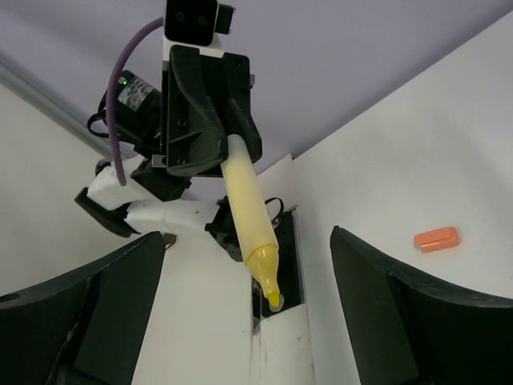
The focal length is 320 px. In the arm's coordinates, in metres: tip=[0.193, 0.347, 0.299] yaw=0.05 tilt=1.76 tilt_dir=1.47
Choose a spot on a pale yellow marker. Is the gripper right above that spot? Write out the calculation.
Pale yellow marker: pixel (255, 233)
Going straight down, the gripper lands at: (252, 240)
Error right in the picture ≈ 0.002 m
Error up in the picture ≈ 0.004 m
Picture right, in the arm's axes = (cos(yaw), sin(yaw)) = (cos(0.05), sin(0.05)) = (0.999, 0.050)
Picture up, in the arm's axes = (-sin(yaw), cos(yaw)) = (-0.050, 0.999)
Move = error right × picture right + error up × picture up = 0.002 × (0.999, 0.050) + 0.004 × (-0.050, 0.999) = (0.002, 0.004) m
Goal = tip + move = (0.193, 0.347) + (0.002, 0.004) = (0.195, 0.351) m
Distance to move = √(0.002² + 0.004²) = 0.004 m
Lined up (within 0.02 m)? 0.004 < 0.02, so yes
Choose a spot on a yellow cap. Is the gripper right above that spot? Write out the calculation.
Yellow cap: pixel (262, 261)
Going straight down, the gripper lands at: (252, 240)
Error right in the picture ≈ 0.002 m
Error up in the picture ≈ -0.009 m
Picture right, in the arm's axes = (cos(yaw), sin(yaw)) = (cos(0.05), sin(0.05)) = (0.999, 0.050)
Picture up, in the arm's axes = (-sin(yaw), cos(yaw)) = (-0.050, 0.999)
Move = error right × picture right + error up × picture up = 0.002 × (0.999, 0.050) + (-0.009) × (-0.050, 0.999) = (0.002, -0.009) m
Goal = tip + move = (0.193, 0.347) + (0.002, -0.009) = (0.195, 0.338) m
Distance to move = √(0.002² + (-0.009)²) = 0.009 m
Lined up (within 0.02 m)? 0.009 < 0.02, so yes
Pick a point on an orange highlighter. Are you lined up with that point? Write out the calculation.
Orange highlighter: pixel (442, 238)
Going straight down, the gripper lands at: (252, 240)
Error right in the picture ≈ 0.072 m
Error up in the picture ≈ 0.151 m
Picture right, in the arm's axes = (cos(yaw), sin(yaw)) = (cos(0.05), sin(0.05)) = (0.999, 0.050)
Picture up, in the arm's axes = (-sin(yaw), cos(yaw)) = (-0.050, 0.999)
Move = error right × picture right + error up × picture up = 0.072 × (0.999, 0.050) + 0.151 × (-0.050, 0.999) = (0.064, 0.154) m
Goal = tip + move = (0.193, 0.347) + (0.064, 0.154) = (0.257, 0.501) m
Distance to move = √(0.064² + 0.154²) = 0.167 m
Lined up (within 0.02 m)? 0.167 ≥ 0.02, so no
